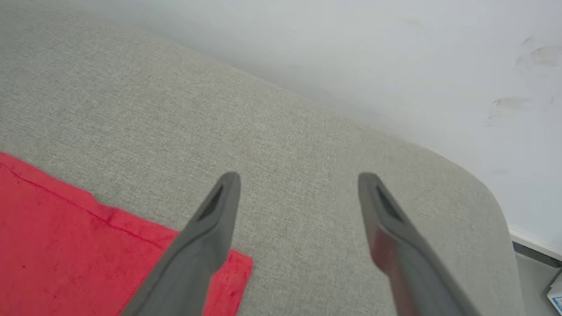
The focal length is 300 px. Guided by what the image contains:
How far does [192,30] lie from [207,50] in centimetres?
4.2

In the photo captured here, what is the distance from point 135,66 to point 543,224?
0.871 metres

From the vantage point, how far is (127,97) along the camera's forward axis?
0.295 m

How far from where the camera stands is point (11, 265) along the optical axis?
0.193 meters

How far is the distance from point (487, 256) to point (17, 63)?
51.4 centimetres

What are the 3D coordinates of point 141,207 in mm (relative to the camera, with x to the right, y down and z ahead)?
(-108, 38, 235)

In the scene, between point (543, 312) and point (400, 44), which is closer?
point (400, 44)

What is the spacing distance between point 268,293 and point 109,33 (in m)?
0.332

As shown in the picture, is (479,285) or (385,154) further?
(385,154)

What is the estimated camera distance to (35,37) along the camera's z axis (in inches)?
12.34

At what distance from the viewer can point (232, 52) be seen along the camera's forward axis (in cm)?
55.8

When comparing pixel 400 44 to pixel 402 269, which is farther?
pixel 400 44

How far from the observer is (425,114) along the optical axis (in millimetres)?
529

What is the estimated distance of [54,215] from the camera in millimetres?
215

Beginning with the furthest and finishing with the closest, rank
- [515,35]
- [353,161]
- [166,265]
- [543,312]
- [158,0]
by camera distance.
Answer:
[543,312] → [158,0] → [515,35] → [353,161] → [166,265]

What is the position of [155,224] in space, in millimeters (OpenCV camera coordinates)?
(-93, 49, 227)

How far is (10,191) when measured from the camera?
0.216 meters

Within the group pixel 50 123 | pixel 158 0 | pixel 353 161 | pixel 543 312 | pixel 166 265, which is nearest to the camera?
pixel 166 265

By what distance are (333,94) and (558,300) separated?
2.465 ft

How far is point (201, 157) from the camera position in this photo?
27.5 cm

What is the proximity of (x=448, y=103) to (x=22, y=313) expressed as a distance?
1.899 ft

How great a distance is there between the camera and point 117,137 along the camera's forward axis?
264 mm

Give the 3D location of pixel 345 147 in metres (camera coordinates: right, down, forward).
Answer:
(0.073, -0.012, 0.338)
